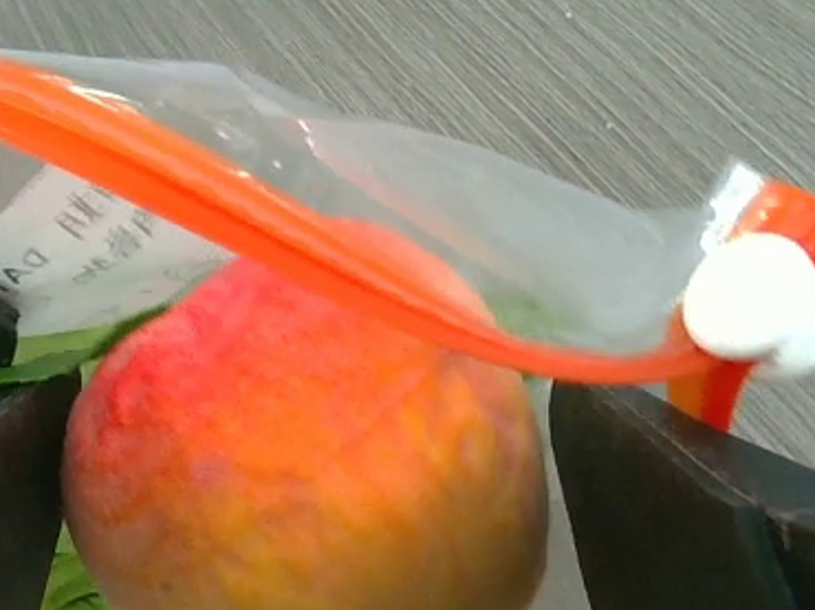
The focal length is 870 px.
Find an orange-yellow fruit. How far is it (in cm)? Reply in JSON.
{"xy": [305, 489], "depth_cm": 10.6}
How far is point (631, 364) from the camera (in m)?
0.104
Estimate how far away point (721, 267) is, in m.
0.101
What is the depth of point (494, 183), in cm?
35.2
